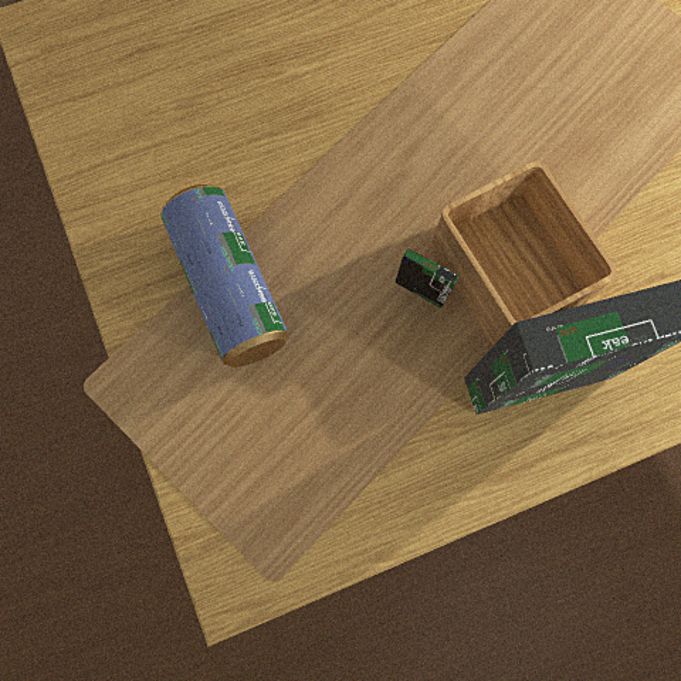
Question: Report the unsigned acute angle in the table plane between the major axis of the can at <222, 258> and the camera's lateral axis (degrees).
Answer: 66

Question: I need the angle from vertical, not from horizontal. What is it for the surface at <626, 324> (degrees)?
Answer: 90

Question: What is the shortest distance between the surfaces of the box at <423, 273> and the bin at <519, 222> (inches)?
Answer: 0.5

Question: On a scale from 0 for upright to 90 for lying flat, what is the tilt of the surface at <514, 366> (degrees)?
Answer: 0

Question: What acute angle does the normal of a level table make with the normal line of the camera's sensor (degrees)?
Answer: 15

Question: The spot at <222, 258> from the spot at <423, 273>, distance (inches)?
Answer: 5.8

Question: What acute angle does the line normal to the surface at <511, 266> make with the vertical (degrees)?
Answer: 0

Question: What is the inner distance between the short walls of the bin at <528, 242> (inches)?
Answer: 3.9

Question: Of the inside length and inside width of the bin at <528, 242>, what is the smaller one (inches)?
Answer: 3.2

